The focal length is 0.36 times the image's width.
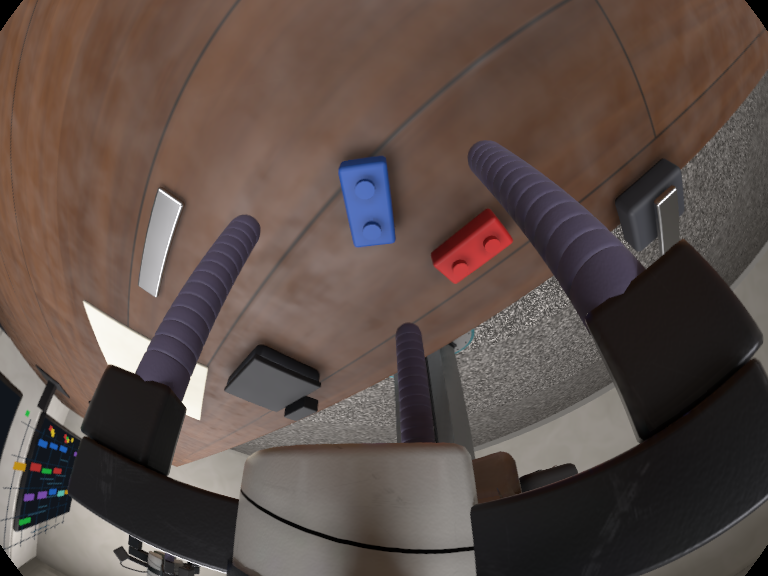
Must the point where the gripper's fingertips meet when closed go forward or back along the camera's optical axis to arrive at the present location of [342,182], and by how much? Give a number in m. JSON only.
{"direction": "forward", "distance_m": 0.021}

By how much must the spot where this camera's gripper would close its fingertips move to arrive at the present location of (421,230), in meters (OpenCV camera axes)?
(0.032, -0.021, 0.066)

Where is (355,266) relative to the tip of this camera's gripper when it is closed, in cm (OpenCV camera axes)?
(-2.0, 0.5, 8.8)

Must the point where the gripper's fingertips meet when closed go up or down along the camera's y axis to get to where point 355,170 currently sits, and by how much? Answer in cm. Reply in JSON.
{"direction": "up", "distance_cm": 4.8}

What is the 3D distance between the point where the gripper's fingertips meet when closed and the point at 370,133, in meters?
0.076

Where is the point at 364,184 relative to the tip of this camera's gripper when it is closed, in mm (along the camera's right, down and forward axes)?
(-8, -39, 17)

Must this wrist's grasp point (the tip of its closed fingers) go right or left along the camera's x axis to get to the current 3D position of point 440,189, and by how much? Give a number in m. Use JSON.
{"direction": "right", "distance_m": 0.043}

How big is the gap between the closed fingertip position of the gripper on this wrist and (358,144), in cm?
7.3

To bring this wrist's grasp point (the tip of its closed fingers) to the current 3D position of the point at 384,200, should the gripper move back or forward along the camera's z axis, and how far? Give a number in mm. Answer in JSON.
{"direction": "forward", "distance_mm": 30}

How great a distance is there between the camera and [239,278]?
0.758 feet

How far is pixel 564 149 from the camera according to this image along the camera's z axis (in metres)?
0.156

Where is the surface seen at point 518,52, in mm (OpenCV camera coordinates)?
(83, -146, 114)

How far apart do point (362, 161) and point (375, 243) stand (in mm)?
58

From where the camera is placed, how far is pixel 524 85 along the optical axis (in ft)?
0.423

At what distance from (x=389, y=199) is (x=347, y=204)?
2.7 cm

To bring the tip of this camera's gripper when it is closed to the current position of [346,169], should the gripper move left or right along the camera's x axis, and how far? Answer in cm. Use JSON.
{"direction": "left", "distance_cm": 1.9}

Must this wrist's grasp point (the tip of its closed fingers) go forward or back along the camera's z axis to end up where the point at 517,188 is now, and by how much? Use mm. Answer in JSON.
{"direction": "back", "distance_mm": 73}

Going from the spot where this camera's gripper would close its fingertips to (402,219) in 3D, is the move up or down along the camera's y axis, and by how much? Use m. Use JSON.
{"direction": "up", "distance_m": 0.028}

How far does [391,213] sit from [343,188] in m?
0.035

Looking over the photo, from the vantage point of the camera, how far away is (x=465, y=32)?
0.109 metres
